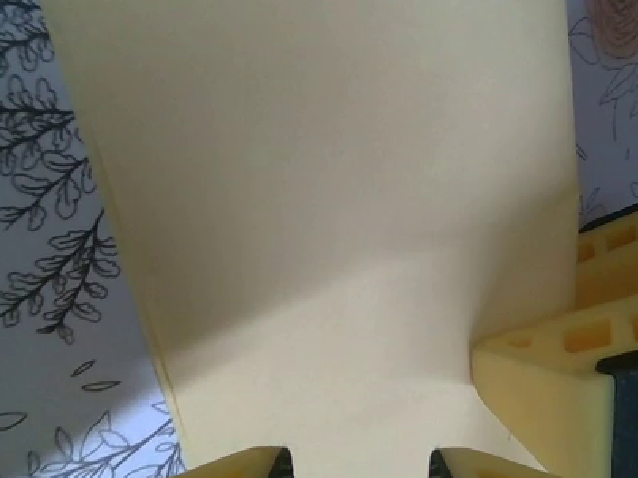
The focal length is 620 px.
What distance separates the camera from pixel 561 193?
147 millimetres

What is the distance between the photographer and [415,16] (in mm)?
118

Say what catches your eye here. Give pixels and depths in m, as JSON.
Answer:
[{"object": "paper", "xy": [330, 154], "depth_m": 0.116}]

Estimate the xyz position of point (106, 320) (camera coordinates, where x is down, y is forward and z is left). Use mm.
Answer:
(13, 100, 34)

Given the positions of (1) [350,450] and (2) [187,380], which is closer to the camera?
(2) [187,380]

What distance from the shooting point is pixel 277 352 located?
12.0cm

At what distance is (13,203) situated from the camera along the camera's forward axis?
3.49 inches

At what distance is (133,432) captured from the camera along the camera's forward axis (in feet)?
0.351

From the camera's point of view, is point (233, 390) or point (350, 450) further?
point (350, 450)

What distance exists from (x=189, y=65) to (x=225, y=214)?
0.025 meters

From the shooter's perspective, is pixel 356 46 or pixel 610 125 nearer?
pixel 356 46

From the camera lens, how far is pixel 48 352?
0.314ft

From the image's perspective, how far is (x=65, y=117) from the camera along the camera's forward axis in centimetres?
9.0

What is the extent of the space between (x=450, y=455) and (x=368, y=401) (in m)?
0.053

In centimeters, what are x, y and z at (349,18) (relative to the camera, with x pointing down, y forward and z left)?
(-4.0, 11.2, -0.6)

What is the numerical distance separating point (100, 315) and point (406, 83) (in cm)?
7.1

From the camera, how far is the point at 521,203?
14.2 cm

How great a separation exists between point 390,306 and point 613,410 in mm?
48
